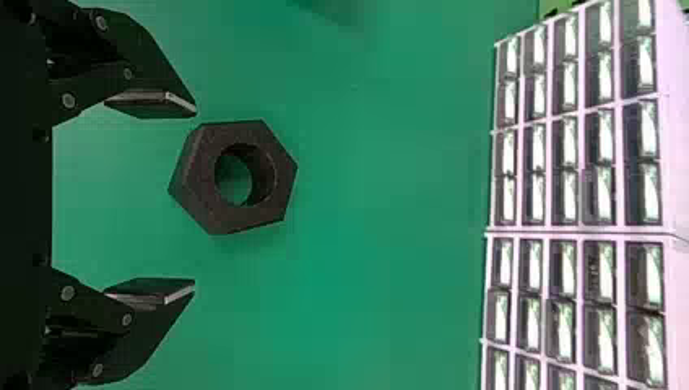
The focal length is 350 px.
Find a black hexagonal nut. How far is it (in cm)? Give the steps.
Position in the image: (244, 140)
Edge pixels: (170, 182), (295, 173)
Size in pixels = √((295 - 170)² + (182 - 173)²) = 125 px
Actual size ≈ 9.6 cm
Distance from the camera = focal length · actual size / size in pixels = 350 · 9.6 / 125 = 26.9 cm
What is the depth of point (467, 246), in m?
0.526
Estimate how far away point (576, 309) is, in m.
0.433
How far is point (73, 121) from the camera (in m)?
0.256
